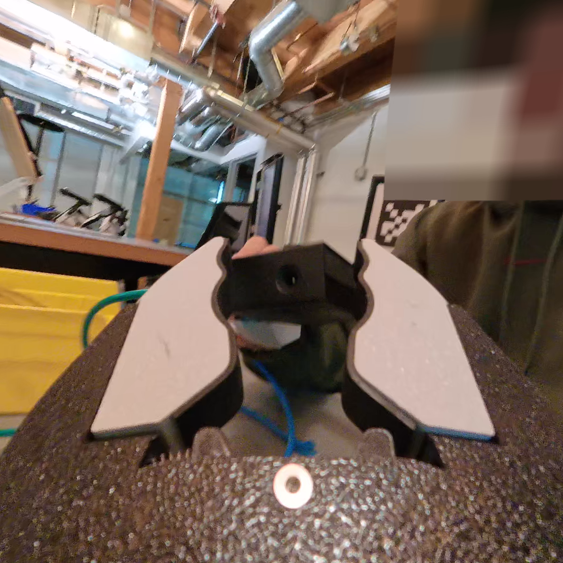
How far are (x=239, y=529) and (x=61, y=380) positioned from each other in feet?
0.169

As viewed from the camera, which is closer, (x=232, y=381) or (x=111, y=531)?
(x=111, y=531)

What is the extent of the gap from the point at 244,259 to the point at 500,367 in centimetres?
9.9

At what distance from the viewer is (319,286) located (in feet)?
0.400

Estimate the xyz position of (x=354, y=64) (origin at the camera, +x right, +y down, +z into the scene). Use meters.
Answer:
(0.873, -2.597, 3.637)

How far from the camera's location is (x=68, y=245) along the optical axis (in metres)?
0.618

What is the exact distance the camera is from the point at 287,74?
3876mm

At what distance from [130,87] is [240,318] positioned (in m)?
5.492

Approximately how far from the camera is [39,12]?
8.927 feet

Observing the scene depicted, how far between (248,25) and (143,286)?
3.768m

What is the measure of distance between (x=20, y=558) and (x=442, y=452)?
67 millimetres

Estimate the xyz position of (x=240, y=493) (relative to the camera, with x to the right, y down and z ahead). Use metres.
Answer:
(-0.006, 0.032, 0.050)

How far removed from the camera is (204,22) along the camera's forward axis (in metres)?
3.055

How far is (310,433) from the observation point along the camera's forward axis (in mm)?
363

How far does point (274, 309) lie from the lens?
14.0cm

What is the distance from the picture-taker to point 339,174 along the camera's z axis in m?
3.878

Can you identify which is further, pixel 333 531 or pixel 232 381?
pixel 232 381

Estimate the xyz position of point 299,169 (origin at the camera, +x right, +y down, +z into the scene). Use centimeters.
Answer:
(25.8, -154.3, 427.4)

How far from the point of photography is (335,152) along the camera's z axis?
401.2cm
